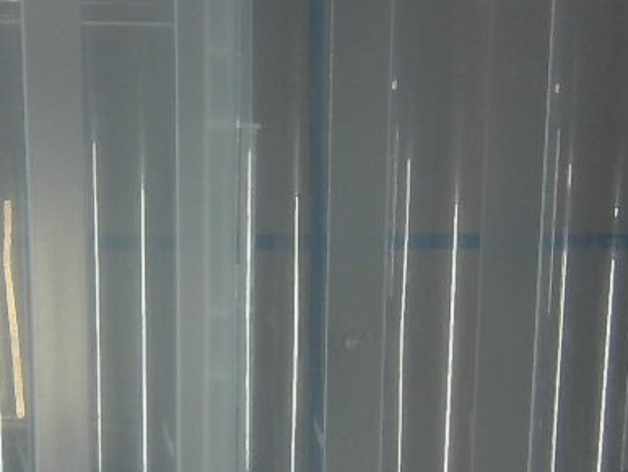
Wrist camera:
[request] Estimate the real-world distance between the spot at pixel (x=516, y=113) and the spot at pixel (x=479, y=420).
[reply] 205 mm or so.
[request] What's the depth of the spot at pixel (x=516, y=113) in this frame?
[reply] 474 mm from the camera.
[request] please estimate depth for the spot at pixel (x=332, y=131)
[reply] Estimated at 479 mm.
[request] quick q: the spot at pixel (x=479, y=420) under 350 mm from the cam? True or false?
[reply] False
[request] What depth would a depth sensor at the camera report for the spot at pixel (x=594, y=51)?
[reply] I'd say 467 mm.
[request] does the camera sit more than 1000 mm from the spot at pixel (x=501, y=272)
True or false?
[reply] False
